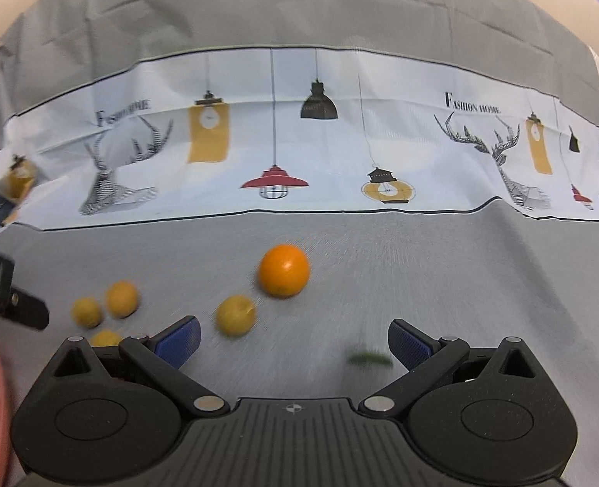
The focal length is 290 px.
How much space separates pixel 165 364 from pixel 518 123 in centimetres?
62.7

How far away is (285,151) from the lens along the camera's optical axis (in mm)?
393

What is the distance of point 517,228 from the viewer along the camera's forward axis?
25.5 cm

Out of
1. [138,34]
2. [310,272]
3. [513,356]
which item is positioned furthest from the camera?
[138,34]

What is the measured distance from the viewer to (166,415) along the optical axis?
0.159ft

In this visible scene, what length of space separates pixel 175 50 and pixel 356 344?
448mm

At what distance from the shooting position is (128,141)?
0.375 metres

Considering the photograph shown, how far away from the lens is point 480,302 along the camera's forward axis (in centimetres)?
20.3

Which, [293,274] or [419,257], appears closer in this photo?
[293,274]

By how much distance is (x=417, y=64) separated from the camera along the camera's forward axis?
39.7cm

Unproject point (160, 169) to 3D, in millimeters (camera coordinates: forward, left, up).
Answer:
(373, 200, 108)

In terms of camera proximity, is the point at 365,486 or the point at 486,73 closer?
the point at 365,486

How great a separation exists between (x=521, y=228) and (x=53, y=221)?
59.5 centimetres

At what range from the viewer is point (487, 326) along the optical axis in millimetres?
185

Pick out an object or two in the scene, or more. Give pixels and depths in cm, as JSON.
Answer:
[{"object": "yellow fruit", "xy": [235, 315], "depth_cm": 18.3}, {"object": "small green leaf", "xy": [369, 359], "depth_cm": 17.3}]

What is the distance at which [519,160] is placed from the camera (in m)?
0.395

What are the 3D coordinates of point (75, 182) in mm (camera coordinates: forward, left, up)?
(361, 367, 104)

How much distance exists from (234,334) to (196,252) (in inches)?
4.03
